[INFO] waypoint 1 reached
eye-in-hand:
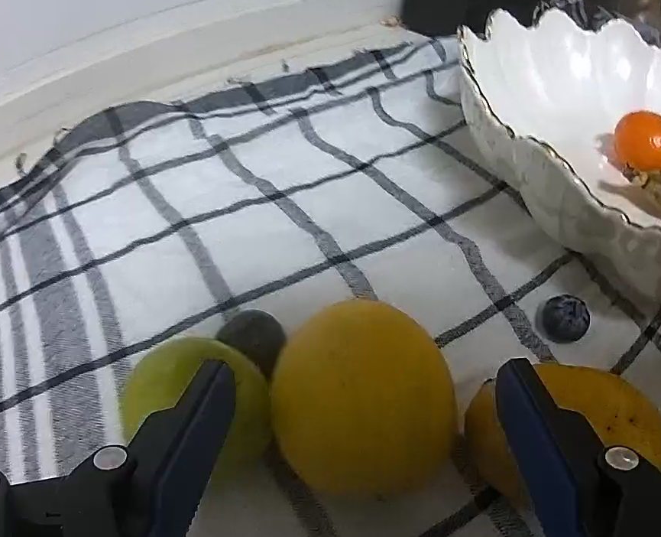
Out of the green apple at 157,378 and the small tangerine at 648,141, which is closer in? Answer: the green apple
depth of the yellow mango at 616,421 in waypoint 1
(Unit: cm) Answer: 11.7 centimetres
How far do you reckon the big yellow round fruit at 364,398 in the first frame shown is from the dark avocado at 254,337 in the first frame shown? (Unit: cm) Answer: 6.4 centimetres
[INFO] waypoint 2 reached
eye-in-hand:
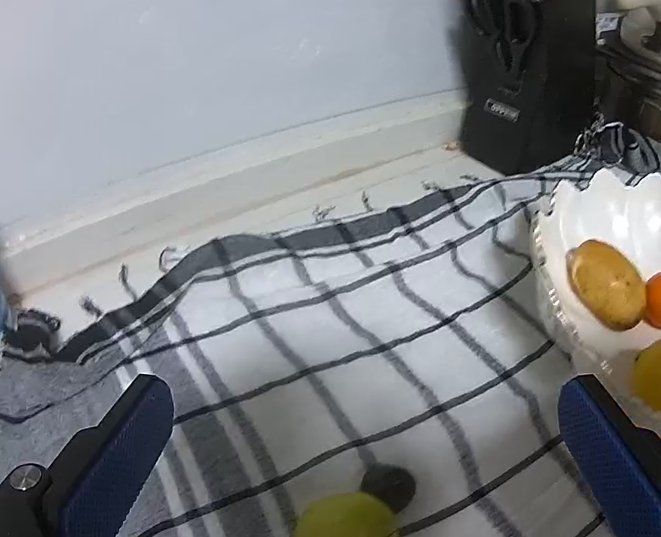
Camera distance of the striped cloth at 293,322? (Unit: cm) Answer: 33.4 centimetres
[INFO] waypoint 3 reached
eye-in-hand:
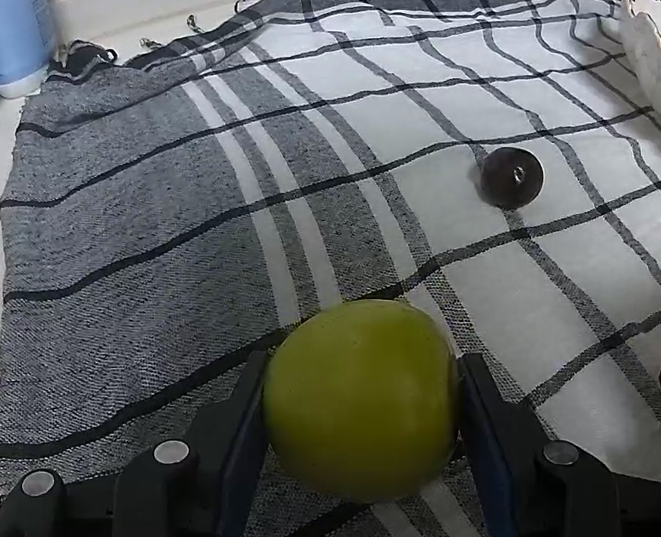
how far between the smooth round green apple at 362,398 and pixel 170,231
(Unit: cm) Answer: 13.3 centimetres
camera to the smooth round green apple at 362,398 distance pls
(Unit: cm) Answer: 8.8 centimetres
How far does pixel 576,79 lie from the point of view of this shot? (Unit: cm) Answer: 28.5 centimetres
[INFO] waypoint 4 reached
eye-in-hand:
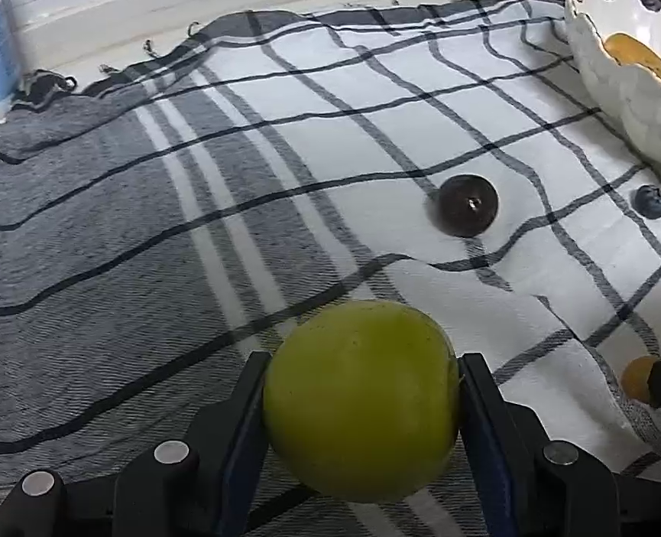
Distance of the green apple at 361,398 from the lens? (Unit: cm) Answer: 8.8 centimetres
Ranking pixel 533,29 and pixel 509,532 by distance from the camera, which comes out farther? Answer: pixel 533,29
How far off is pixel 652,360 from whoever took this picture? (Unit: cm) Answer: 14.5 centimetres
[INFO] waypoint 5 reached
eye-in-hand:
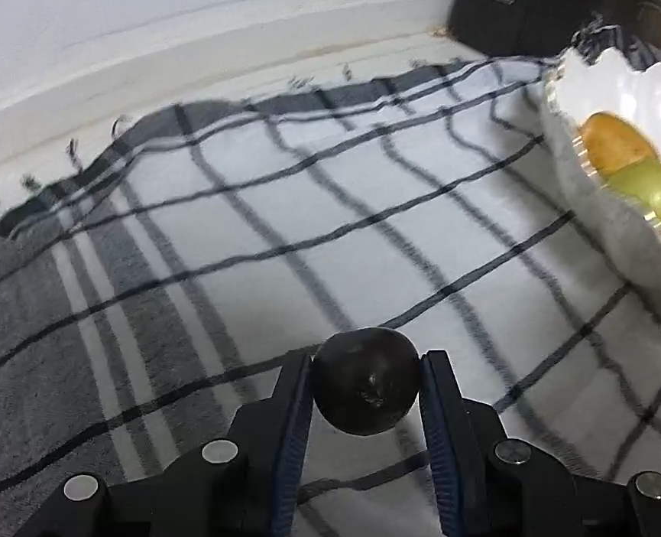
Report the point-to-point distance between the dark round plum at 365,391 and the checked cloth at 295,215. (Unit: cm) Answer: 16.3 centimetres
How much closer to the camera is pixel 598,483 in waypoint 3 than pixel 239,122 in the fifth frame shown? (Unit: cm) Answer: 24.4 centimetres
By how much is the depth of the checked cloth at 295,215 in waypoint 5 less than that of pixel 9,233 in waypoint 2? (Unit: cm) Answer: 7.5 centimetres
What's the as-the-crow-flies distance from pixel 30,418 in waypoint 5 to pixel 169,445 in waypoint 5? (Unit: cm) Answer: 6.9 centimetres
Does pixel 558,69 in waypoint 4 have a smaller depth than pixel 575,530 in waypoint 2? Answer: no
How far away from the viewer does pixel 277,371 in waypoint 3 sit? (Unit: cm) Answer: 9.8 centimetres
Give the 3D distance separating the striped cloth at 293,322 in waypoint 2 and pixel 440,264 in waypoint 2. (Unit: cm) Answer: 13.0 centimetres
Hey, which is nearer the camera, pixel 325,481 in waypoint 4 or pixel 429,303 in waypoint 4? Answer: pixel 325,481 in waypoint 4
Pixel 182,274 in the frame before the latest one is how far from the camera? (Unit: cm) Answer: 19.2 centimetres
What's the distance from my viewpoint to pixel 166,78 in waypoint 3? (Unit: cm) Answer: 25.3 centimetres
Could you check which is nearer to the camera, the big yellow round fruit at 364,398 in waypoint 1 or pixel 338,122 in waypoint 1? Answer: the big yellow round fruit at 364,398 in waypoint 1
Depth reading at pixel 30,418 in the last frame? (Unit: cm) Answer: 17.2 centimetres
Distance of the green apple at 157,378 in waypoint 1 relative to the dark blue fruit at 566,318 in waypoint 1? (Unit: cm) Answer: 15.1 centimetres
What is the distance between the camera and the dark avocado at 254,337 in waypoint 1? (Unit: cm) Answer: 16.6 centimetres
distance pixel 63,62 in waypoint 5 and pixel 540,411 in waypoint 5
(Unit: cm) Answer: 37.9 centimetres
